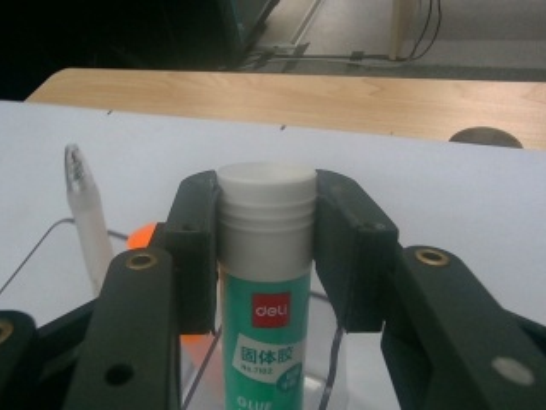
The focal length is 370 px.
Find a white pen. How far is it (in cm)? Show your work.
Pixel: (86, 212)
Opposite edges: (74, 221), (102, 214)
Apparent size = sqrt((102 - 74)^2 + (221 - 214)^2) = 29 px
Physical size ≈ 1.0 cm
Distance from the camera = focal length * physical size / apparent size = 370 * 1.0 / 29 = 12.8 cm
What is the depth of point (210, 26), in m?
1.417
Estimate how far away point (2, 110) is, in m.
0.473
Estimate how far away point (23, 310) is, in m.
0.265
